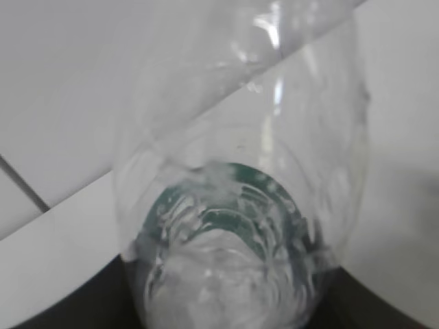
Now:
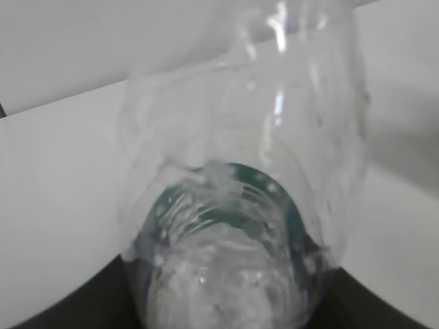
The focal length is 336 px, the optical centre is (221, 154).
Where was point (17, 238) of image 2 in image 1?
out of view
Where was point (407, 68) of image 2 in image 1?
[426, 74]
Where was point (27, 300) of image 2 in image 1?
out of view
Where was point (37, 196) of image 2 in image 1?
hidden
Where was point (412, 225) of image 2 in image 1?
out of view
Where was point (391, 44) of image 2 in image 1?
[406, 46]
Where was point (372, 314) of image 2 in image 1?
on the gripper
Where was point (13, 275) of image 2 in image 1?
out of view
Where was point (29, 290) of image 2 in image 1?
out of view
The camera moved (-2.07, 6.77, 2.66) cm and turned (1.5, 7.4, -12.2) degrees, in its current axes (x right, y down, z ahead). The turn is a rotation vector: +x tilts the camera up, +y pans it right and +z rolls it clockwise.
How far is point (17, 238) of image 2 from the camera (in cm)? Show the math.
Match in image 1: out of view, so can't triangulate
Depth by eye ≈ 21.9 cm
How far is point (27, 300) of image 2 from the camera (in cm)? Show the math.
Match in image 1: out of view, so can't triangulate
Depth by eye ≈ 19.0 cm
